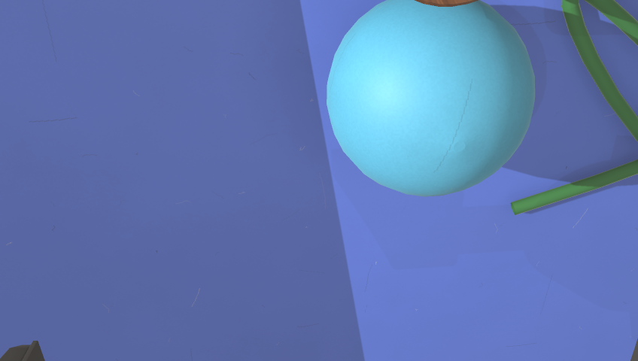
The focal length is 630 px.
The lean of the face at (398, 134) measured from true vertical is 56°.
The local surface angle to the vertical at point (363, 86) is 28°.
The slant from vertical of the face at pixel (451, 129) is 80°.
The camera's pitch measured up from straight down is 35°.
